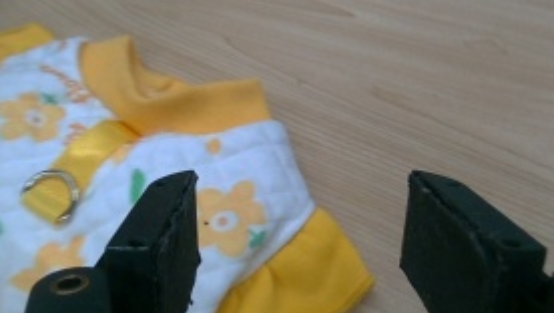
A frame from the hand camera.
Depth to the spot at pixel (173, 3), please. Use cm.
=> Somewhere near 27.8 centimeters.
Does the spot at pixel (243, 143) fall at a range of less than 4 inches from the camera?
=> no
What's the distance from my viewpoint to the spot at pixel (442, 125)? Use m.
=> 0.199 meters or so.
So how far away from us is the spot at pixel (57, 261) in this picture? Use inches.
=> 6.2 inches or so.
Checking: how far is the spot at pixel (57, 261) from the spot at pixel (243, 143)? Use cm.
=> About 8.2 centimeters.
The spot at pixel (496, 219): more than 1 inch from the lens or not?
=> yes
